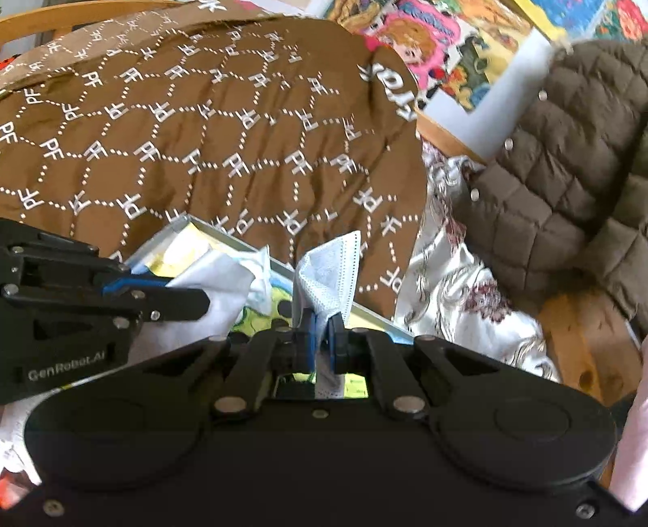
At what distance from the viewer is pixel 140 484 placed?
1.40 inches

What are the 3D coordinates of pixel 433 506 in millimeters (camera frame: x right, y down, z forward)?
(17, 39, 36)

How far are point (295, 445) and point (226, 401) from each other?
0.066ft

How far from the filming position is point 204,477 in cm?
4.0

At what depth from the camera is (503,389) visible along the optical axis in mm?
61

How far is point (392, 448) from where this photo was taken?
0.163 ft

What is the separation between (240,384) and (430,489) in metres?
0.049

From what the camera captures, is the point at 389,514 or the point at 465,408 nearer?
the point at 389,514

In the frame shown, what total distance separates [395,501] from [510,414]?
32mm

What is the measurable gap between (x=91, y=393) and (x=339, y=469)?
6.2 centimetres

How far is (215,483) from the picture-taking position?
0.039 metres

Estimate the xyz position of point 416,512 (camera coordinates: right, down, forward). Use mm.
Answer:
(14, 39, 35)

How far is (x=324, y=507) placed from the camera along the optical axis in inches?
1.46

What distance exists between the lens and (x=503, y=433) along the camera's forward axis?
47 mm

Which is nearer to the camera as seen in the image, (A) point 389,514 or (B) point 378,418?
(A) point 389,514

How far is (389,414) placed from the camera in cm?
6.0

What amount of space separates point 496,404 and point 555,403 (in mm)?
17

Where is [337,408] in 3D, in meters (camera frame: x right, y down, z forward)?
(0.002, 0.032, 0.063)

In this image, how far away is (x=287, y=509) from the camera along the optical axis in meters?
0.036
